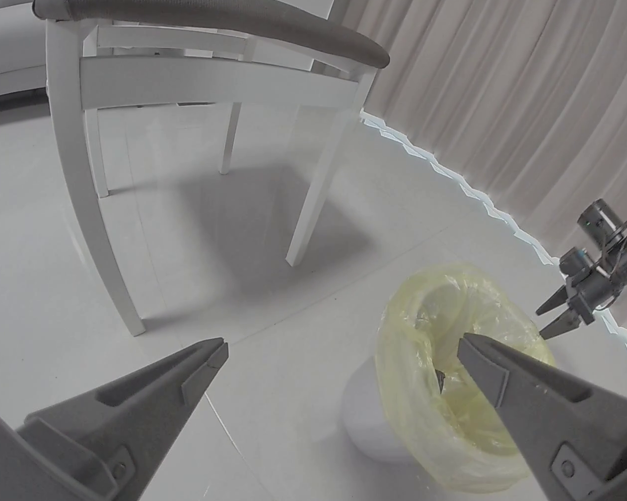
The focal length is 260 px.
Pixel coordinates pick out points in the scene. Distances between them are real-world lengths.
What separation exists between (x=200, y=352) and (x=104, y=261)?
255mm

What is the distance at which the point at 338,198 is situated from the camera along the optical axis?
809 mm

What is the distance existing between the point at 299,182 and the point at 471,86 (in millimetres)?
1170

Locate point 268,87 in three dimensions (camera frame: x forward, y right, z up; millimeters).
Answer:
(227, -49, 163)

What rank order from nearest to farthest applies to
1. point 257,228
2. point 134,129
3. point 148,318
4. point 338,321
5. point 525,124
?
point 148,318
point 338,321
point 257,228
point 134,129
point 525,124

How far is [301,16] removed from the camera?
172 mm

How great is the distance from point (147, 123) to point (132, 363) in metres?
0.837

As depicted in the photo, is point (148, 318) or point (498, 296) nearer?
point (498, 296)

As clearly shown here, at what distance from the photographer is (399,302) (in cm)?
26.5

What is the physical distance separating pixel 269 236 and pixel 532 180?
1.293 metres

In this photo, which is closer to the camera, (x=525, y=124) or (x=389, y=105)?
(x=525, y=124)

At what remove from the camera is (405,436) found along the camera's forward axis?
0.197 meters

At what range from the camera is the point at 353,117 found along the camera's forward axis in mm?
337

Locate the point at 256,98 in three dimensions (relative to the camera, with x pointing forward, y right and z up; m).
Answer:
(0.231, -0.061, 0.152)

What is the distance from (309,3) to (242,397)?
7.505 feet

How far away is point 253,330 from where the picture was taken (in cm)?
44.6

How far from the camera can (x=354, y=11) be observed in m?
1.372

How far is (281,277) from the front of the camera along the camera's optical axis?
541mm

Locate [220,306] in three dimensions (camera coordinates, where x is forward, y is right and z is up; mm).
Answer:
(457, -168, -103)

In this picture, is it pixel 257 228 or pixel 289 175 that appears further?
pixel 289 175

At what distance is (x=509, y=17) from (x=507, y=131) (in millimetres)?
650

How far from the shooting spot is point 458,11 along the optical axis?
3.052ft

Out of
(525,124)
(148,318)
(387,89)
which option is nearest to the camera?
(148,318)
